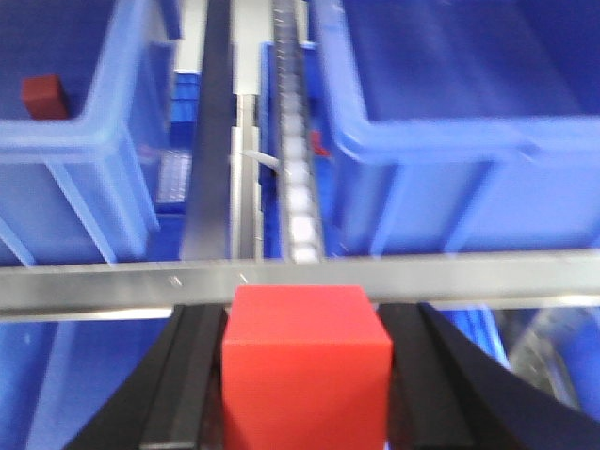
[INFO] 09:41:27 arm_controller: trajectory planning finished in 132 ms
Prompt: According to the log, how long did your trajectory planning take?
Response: The trajectory planning took 132 ms.

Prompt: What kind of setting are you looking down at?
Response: I'm looking down at blue bins and a metal frame over a blue surface.

Prompt: Estimate the distance between the camera and the spot at (x=429, y=318). Answer in cm. Round it.
Response: Around 10 centimeters

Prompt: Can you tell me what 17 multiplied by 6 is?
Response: 17 multiplied by 6 is 102.

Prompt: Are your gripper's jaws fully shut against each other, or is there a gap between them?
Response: There is a gap between my jaws, with a red block in it.

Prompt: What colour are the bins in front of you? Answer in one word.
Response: Blue

